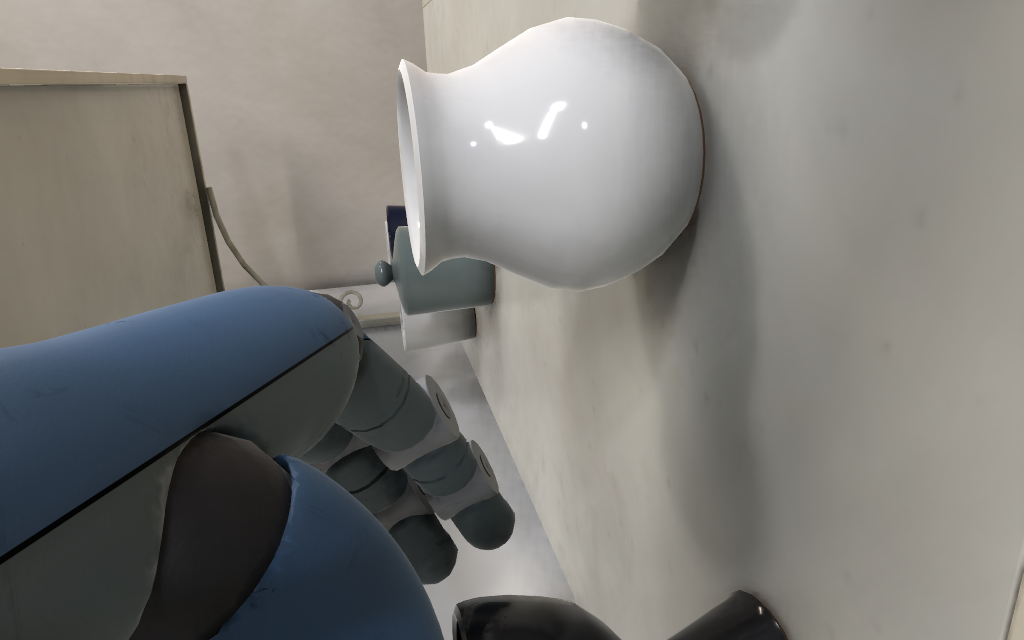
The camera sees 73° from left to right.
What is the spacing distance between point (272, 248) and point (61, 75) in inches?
34.34

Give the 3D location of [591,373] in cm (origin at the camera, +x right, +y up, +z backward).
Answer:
(5.1, -3.5, -45.1)

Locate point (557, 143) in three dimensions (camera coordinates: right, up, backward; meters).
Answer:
(0.016, 0.062, -0.245)

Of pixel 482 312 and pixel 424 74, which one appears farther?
pixel 482 312

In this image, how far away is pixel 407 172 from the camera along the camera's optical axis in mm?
320

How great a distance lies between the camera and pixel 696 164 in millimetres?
268

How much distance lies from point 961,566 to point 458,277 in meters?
0.601

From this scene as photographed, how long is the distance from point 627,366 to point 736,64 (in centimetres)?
18.2

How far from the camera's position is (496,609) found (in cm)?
24.8

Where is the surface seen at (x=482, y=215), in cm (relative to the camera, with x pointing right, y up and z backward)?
(-1.1, 3.9, -26.1)

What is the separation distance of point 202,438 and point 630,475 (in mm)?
316

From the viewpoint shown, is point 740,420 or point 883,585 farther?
point 740,420

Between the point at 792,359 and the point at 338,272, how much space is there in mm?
1377

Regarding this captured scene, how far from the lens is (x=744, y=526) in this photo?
0.276m

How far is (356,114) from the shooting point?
1427 millimetres

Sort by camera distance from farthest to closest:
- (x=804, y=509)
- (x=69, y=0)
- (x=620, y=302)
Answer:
(x=69, y=0) → (x=620, y=302) → (x=804, y=509)

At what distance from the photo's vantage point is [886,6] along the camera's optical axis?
0.575 ft

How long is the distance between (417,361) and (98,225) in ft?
1.682

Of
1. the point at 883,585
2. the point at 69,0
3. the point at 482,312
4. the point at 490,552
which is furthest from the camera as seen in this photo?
the point at 69,0

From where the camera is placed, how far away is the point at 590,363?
0.451 metres

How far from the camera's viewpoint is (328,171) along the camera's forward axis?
4.756ft

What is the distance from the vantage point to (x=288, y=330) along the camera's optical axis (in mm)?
155
